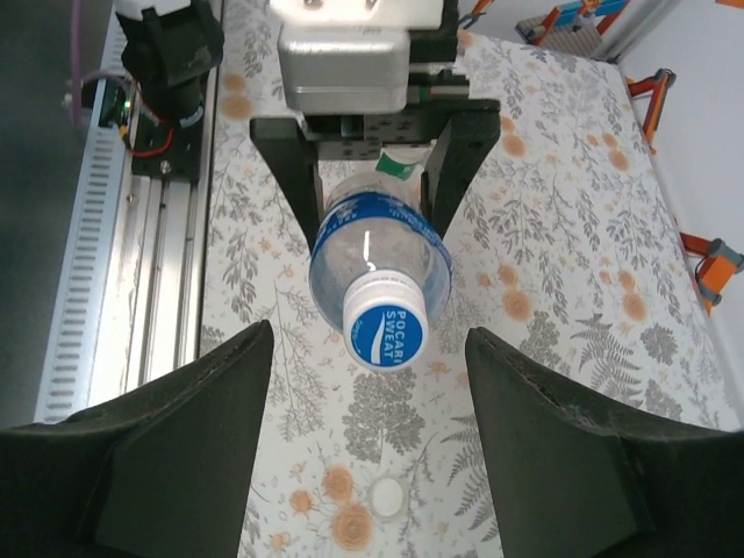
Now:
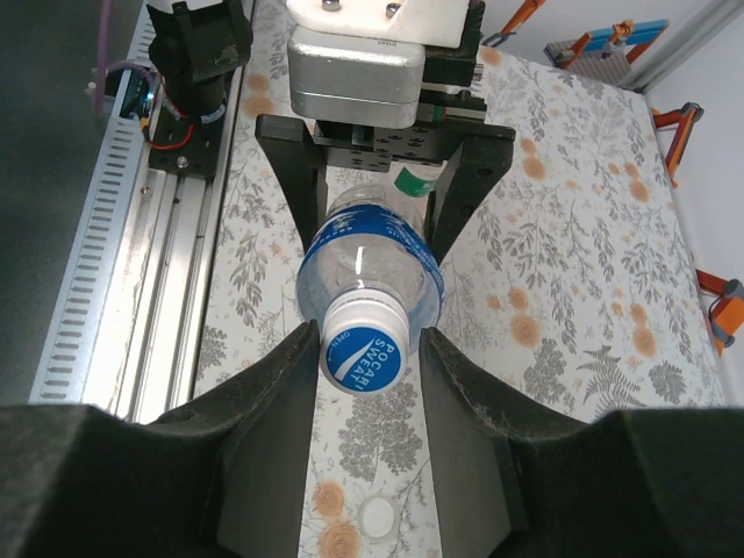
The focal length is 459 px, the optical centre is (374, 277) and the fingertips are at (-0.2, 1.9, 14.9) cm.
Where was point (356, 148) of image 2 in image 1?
[346, 139]
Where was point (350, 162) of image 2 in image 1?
[341, 153]
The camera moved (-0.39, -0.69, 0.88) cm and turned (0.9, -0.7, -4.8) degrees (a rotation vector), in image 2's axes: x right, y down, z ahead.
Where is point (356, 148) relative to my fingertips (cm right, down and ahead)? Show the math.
Same point in image 1: (346, 139)
Lens distortion: small
Without the rotation = (346, 139) rotated by (-0.9, 0.7, 4.8) degrees = (363, 145)
Disparity in x = 363 - 356 = 7 px, too small to triangulate
Depth ≈ 24.3 cm
Right of the camera = (x - centre x) * depth / focal length = (356 - 374) * 24.3 / 459 = -1.0 cm
Down from the camera = (y - centre y) * depth / focal length = (148 - 277) * 24.3 / 459 = -6.8 cm
From the fingertips = (right, down, depth) - fingertips = (-1.0, -6.8, 24.3) - (-0.2, 1.9, 14.9) = (-0.8, -8.7, 9.4) cm
Would closing now pinch that exact spot? no
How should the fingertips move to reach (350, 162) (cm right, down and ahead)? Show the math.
Same point in image 1: (341, 153)
Lens distortion: small
Without the rotation = (341, 153) rotated by (-0.9, 0.7, 4.8) degrees = (357, 159)
Disparity in x = 357 - 350 = 7 px, too small to triangulate
Depth ≈ 26.4 cm
Right of the camera = (x - centre x) * depth / focal length = (350 - 374) * 26.4 / 459 = -1.4 cm
Down from the camera = (y - centre y) * depth / focal length = (162 - 277) * 26.4 / 459 = -6.6 cm
From the fingertips = (right, down, depth) - fingertips = (-1.4, -6.6, 26.4) - (-0.2, 1.9, 14.9) = (-1.2, -8.5, 11.5) cm
Would closing now pinch that exact spot? no
